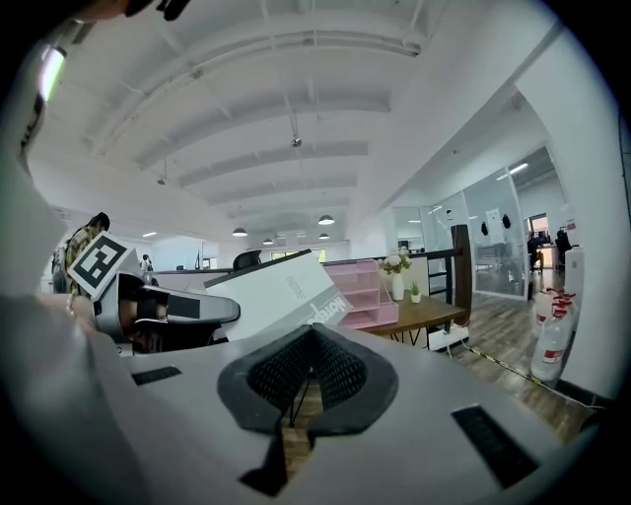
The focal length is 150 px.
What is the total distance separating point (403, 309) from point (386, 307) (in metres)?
0.23

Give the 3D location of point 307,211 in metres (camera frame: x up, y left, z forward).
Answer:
(1.512, 0.268, 5.789)

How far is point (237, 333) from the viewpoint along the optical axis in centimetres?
14.5

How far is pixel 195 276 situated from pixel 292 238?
5477 millimetres

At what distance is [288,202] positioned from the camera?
5.23m

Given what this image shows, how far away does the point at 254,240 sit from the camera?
255.88 inches

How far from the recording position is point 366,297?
24.29 inches

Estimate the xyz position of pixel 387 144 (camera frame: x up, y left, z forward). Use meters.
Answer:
(1.959, -1.379, 2.267)

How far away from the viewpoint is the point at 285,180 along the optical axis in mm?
4245

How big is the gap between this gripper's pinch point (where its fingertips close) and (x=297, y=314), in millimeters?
104

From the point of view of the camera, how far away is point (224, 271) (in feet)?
4.07

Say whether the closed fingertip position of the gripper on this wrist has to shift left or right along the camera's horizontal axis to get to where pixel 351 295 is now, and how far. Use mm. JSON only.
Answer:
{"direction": "right", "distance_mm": 169}

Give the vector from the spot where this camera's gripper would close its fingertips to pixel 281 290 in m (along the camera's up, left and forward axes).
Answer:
(-0.008, 0.041, 0.107)

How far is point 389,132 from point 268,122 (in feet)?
7.29

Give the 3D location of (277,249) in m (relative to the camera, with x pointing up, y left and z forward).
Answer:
(0.028, 1.631, 6.570)

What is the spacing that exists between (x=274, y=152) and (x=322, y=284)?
3864 mm

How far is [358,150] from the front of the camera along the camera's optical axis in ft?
10.52

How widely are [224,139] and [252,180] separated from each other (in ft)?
5.30

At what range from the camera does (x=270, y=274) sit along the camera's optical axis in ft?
0.72

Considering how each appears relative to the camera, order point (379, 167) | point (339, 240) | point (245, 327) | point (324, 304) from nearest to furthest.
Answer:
point (245, 327), point (324, 304), point (379, 167), point (339, 240)

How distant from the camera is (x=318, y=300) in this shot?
23.9 centimetres

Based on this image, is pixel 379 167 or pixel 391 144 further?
pixel 379 167

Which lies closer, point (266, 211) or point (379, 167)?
point (379, 167)

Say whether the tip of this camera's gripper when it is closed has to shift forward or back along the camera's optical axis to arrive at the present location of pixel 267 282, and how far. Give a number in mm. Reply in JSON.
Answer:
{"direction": "forward", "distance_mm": 102}

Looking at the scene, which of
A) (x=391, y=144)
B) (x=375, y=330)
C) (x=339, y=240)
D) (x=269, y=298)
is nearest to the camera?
(x=269, y=298)

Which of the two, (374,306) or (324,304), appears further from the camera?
(374,306)

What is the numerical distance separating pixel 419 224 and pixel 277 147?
4.13 meters
